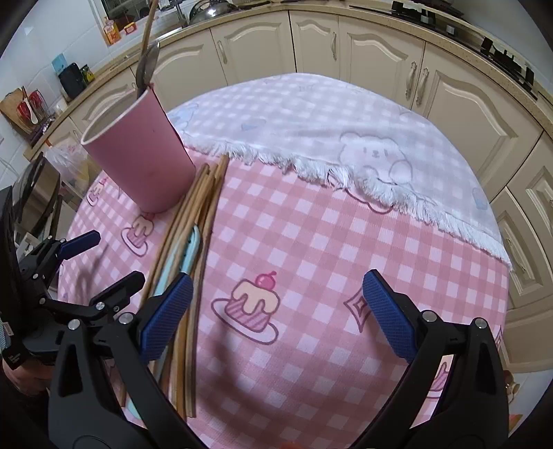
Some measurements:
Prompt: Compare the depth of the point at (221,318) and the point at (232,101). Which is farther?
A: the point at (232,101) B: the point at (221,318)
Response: A

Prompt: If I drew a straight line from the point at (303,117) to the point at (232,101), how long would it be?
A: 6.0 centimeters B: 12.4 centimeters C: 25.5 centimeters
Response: B

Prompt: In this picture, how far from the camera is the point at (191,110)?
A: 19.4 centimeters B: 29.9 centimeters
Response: B

